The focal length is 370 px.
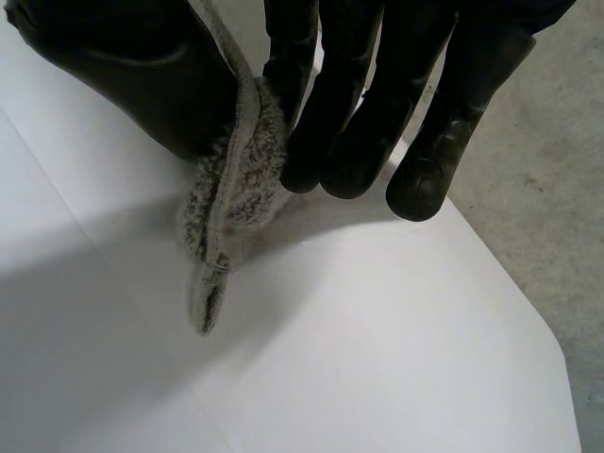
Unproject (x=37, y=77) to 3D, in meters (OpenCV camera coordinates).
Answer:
(-0.134, -0.075, 0.189)

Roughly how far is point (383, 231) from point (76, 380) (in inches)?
11.52

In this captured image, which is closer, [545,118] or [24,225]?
[24,225]

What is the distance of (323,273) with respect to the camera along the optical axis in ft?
0.858

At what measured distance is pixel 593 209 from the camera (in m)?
0.514

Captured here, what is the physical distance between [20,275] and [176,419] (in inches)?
3.16

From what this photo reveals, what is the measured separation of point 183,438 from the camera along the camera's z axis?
0.467 ft

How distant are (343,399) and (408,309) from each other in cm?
12.5

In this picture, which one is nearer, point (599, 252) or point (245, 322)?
point (245, 322)

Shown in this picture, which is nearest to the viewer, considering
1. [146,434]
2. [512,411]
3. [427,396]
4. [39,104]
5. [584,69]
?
[146,434]

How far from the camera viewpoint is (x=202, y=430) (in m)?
0.149

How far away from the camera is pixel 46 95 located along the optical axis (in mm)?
187

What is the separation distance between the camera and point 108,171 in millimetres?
188

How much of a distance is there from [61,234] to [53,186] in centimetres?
2.5

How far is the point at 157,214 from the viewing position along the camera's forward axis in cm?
19.3

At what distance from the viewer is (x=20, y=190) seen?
15.3 centimetres

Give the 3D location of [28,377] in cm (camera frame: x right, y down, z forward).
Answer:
(-9.0, 5.1, 12.2)

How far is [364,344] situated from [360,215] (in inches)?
5.49

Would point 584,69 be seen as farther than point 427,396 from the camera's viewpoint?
Yes

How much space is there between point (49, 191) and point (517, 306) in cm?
57.6

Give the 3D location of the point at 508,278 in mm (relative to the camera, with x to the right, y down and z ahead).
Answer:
(325, 86, 573)

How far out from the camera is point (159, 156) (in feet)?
0.718

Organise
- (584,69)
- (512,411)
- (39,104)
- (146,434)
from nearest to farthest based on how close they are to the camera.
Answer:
(146,434)
(39,104)
(512,411)
(584,69)
